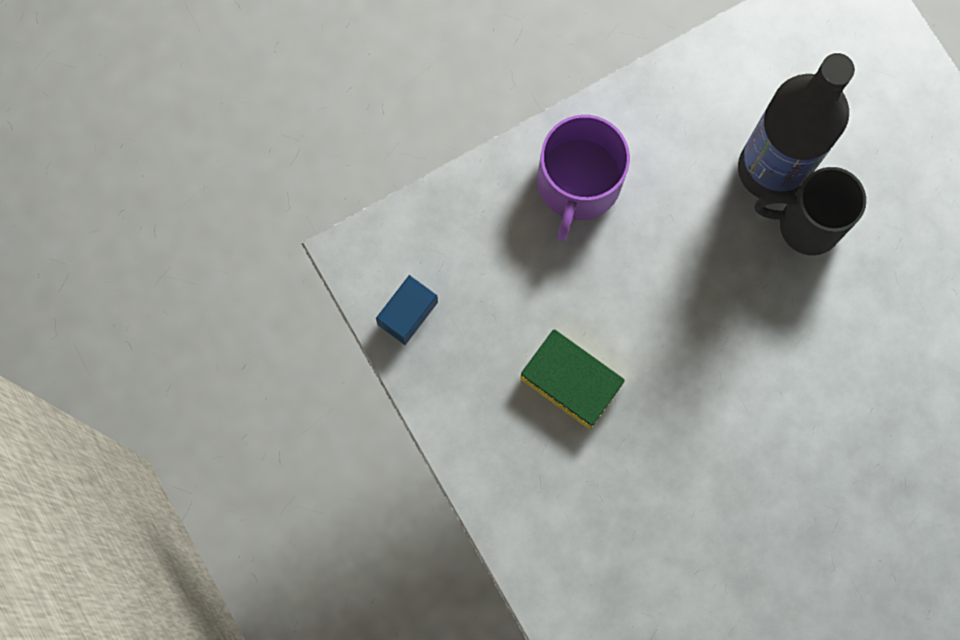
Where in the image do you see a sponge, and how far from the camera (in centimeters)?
(571, 378), 162.2 centimeters

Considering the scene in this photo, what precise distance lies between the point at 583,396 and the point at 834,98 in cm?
39.6

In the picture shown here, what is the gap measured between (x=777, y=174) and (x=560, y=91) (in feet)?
2.917

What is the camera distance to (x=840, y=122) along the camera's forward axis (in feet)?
4.918

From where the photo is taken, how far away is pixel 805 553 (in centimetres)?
162.1

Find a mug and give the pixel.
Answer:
[824, 205]

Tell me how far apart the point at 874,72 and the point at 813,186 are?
0.557 feet

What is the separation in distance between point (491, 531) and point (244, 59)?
110.8 centimetres

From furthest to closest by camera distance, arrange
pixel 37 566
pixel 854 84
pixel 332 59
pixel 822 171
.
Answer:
pixel 332 59
pixel 854 84
pixel 822 171
pixel 37 566

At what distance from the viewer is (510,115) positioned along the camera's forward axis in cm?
244.4

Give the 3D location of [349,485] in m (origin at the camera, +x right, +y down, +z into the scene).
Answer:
(-0.192, 0.244, 2.328)

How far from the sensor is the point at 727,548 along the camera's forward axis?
1.621 meters

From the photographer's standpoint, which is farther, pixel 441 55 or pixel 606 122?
pixel 441 55

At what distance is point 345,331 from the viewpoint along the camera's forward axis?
7.787 ft

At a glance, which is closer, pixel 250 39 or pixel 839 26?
pixel 839 26

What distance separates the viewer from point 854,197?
162.1cm

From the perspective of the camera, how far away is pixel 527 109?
8.025ft

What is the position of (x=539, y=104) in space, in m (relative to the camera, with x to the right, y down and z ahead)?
(0.092, -0.334, 2.448)

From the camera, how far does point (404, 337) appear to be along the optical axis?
1.622m
